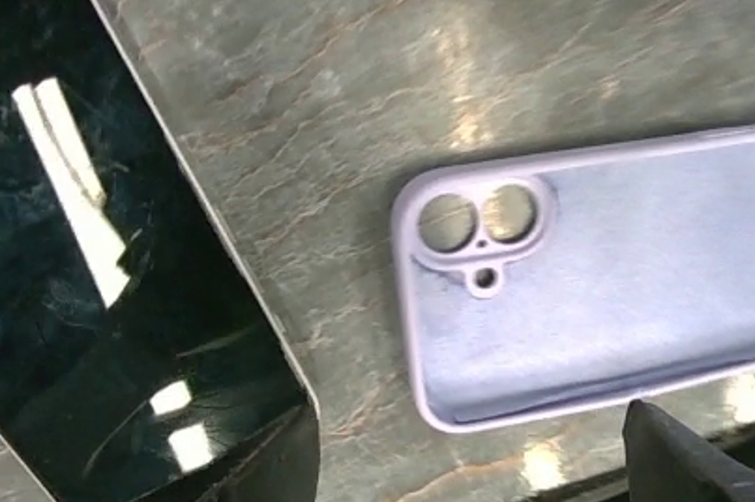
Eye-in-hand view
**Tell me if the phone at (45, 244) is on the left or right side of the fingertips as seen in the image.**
left

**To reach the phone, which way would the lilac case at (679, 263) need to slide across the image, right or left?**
left

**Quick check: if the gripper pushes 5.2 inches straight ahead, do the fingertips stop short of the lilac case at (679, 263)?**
No.

